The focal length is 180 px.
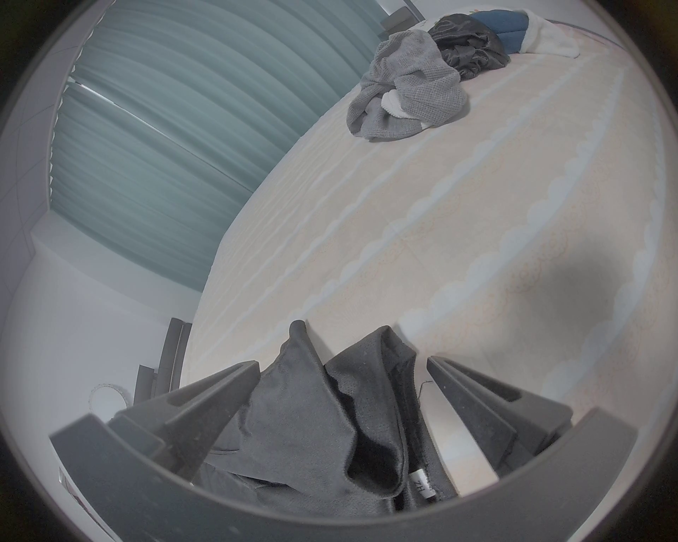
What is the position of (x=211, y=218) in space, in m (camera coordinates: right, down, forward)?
(-1.194, -0.498, 1.462)

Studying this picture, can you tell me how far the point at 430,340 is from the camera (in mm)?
102

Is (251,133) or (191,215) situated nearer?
(251,133)

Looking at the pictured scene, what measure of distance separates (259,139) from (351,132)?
121.3cm

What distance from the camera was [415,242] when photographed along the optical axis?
137 millimetres

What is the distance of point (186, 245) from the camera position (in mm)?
1598

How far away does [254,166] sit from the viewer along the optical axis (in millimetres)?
1230

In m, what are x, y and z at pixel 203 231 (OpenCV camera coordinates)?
(-1.346, -0.400, 1.542)

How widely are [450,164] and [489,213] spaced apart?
0.07m

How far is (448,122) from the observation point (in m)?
0.16

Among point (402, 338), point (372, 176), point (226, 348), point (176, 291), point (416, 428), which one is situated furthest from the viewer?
point (176, 291)

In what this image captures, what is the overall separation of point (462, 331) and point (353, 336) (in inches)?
3.12

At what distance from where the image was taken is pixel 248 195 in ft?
4.56

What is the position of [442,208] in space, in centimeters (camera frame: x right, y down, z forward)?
(8.3, -5.1, 13.2)

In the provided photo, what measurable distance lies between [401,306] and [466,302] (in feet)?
0.14

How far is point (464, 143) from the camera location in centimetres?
13.6

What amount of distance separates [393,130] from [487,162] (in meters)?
0.14

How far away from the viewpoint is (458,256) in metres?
0.11

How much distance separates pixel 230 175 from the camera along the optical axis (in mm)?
1236

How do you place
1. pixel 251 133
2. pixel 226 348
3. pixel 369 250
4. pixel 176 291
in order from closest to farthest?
pixel 369 250 → pixel 226 348 → pixel 251 133 → pixel 176 291

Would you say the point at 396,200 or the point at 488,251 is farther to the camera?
the point at 396,200

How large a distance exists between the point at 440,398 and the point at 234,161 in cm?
166.6

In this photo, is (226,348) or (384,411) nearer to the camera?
(384,411)
